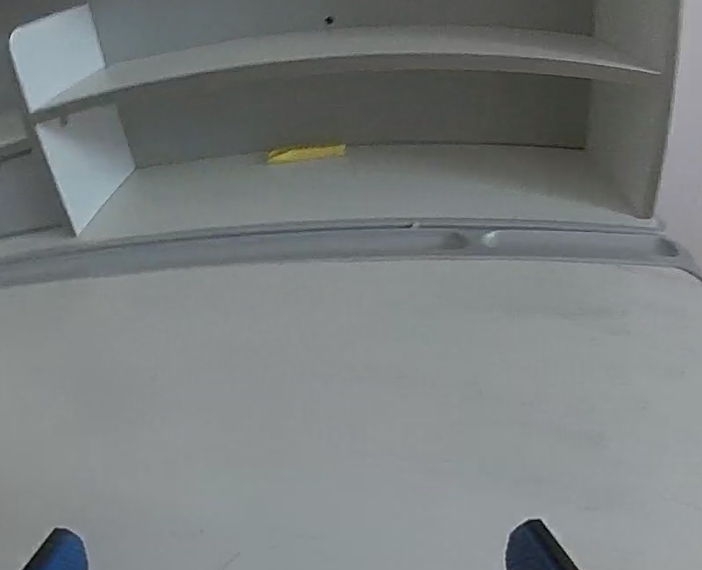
Which of these is closer to the viewer: point 468,492 or point 167,3?
Point 468,492, I think.
Quick check: how far is point 167,3 from point 205,156?
Around 6.6 inches, point to point.
Tell me by how much point 403,127 is farther from the camera than point 42,149.
Looks like 5.1 inches.
distance point 698,56 and point 42,149
Roughly 24.4 inches in a straight line.
